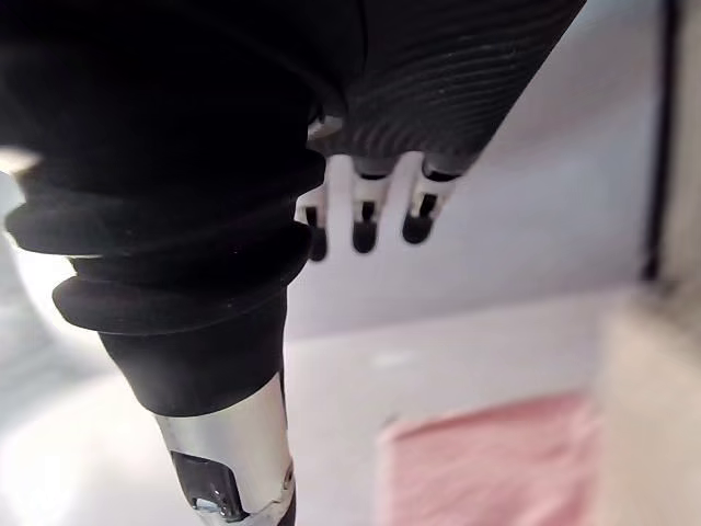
What is the distance between the camera and the surface at column 456, row 170?
Roughly 0.097 meters from the viewpoint.
What is the distance between the camera and the surface at column 314, row 167?
Roughly 0.062 meters from the viewpoint.
What is the distance between the camera and the surface at column 363, row 134?
Roughly 0.075 meters from the viewpoint.
